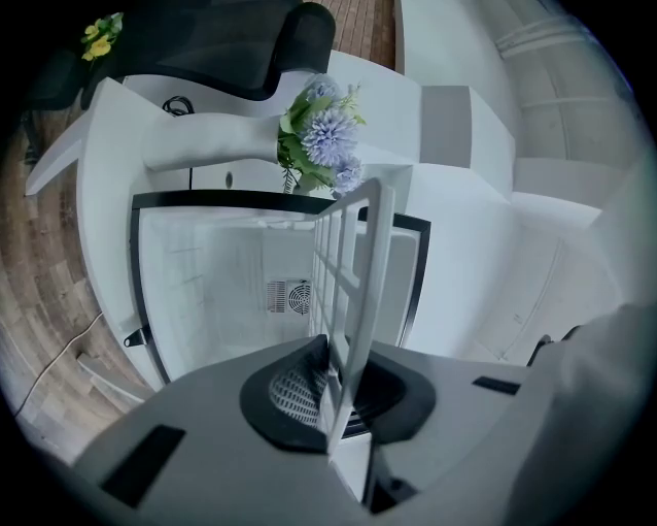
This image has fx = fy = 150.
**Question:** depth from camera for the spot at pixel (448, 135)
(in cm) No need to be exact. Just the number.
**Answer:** 39

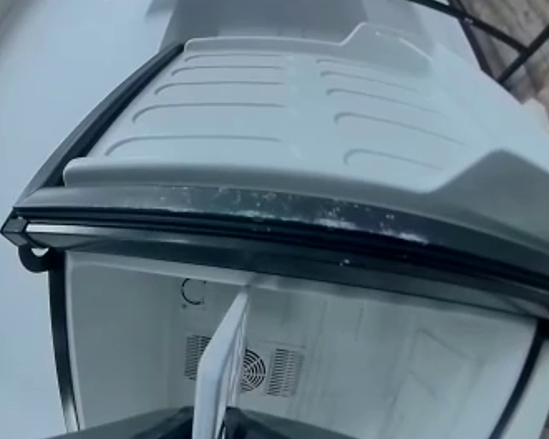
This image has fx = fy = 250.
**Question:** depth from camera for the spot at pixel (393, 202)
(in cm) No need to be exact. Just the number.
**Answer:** 13

